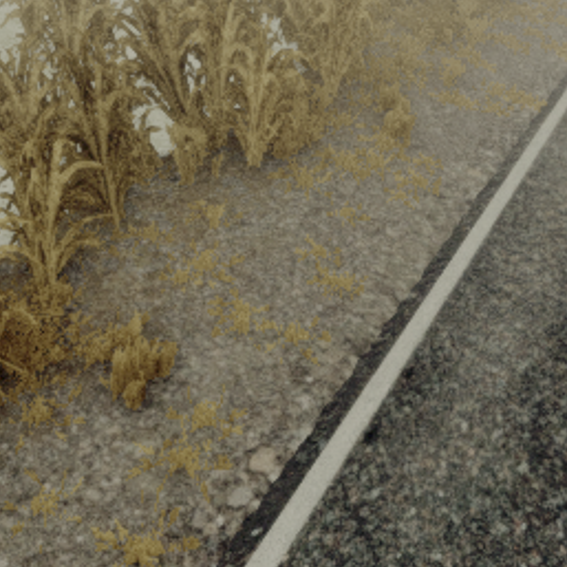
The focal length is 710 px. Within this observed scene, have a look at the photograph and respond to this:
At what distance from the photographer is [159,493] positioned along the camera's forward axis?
515cm

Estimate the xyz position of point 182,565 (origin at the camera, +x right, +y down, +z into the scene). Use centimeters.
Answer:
(-58, 165, 481)

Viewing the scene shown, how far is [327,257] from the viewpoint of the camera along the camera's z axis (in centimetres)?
702

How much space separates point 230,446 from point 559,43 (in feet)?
33.4

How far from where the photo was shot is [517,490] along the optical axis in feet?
17.0

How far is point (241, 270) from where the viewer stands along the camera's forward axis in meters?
6.74

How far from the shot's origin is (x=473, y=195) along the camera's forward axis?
26.4 ft

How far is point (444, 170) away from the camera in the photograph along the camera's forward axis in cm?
840

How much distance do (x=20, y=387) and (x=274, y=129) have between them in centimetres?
362

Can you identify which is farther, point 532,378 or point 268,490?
point 532,378

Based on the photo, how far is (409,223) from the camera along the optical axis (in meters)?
7.56

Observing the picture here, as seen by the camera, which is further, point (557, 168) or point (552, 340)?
point (557, 168)

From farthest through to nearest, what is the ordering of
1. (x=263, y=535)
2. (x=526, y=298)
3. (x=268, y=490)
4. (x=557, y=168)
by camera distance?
(x=557, y=168) → (x=526, y=298) → (x=268, y=490) → (x=263, y=535)

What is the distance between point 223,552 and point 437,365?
2194 mm

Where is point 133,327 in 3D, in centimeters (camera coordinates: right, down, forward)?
(-112, 28, 574)

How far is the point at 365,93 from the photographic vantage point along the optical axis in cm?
957

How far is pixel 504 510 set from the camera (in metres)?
5.06

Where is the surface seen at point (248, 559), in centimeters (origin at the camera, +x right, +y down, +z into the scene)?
(-18, 162, 476)

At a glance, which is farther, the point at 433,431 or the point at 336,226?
the point at 336,226

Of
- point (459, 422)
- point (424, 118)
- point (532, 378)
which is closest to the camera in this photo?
point (459, 422)

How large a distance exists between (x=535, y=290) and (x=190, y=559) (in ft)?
12.7

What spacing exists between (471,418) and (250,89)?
3921 millimetres

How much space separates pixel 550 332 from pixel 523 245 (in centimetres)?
122
